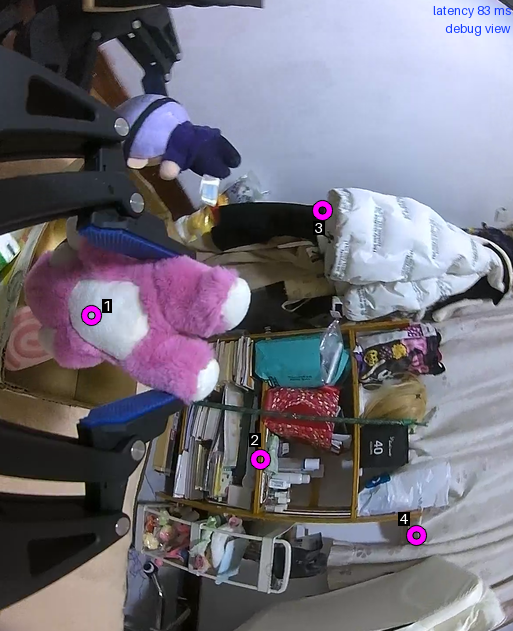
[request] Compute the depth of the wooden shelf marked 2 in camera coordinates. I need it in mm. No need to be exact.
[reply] 828 mm
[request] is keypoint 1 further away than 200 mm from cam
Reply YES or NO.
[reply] NO
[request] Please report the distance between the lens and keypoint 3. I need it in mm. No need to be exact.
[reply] 963 mm
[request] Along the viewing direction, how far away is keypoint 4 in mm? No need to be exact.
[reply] 609 mm
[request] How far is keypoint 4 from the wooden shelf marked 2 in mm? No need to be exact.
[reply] 690 mm
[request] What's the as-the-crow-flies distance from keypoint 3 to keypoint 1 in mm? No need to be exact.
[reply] 1010 mm
